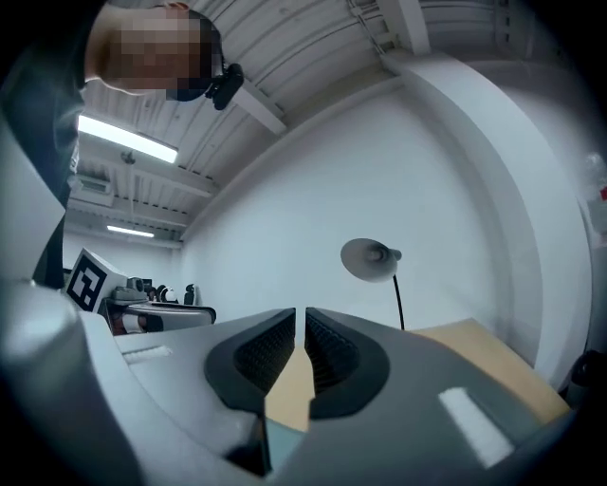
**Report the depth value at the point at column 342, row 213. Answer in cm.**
about 96.7 cm

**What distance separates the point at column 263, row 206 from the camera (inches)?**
about 58.1 in

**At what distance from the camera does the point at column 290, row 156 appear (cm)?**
about 138.1 cm

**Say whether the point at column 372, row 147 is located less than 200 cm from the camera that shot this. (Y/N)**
Y

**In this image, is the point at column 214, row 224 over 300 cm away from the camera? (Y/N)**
N

